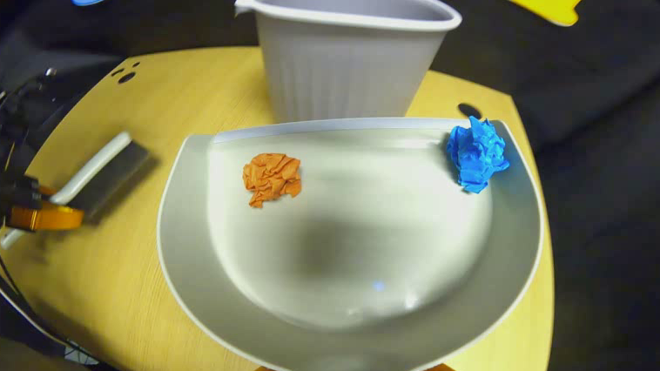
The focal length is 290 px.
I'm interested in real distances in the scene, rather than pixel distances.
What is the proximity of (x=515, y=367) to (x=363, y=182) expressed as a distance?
264mm

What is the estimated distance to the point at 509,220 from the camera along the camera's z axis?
13.8cm

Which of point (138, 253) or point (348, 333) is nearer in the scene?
point (348, 333)

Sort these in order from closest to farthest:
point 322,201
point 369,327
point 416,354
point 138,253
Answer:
1. point 416,354
2. point 369,327
3. point 322,201
4. point 138,253

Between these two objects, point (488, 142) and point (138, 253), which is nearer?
point (488, 142)

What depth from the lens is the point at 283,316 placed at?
0.463 ft

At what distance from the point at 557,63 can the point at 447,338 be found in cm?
51.8

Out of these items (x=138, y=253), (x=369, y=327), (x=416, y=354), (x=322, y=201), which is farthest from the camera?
(x=138, y=253)

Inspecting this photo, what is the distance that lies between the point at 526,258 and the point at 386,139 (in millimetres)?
120

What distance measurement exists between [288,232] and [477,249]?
4.62 inches

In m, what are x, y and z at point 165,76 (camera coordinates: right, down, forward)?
(-0.317, -0.250, 0.429)

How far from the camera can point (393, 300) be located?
141 mm

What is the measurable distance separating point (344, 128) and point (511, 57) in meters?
0.409

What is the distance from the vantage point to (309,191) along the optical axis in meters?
0.180

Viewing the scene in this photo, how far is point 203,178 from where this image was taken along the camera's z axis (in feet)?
0.602

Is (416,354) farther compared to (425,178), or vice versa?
(425,178)

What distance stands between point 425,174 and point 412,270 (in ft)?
0.230

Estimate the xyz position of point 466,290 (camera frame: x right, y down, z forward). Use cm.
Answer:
(7.6, 6.4, 13.1)

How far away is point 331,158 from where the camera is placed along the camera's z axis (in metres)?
0.185

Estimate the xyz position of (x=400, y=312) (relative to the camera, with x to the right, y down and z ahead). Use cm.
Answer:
(3.9, 7.9, 13.6)

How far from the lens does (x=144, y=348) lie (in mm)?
186

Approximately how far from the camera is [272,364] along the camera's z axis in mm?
93

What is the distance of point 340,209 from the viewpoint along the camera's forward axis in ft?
0.567
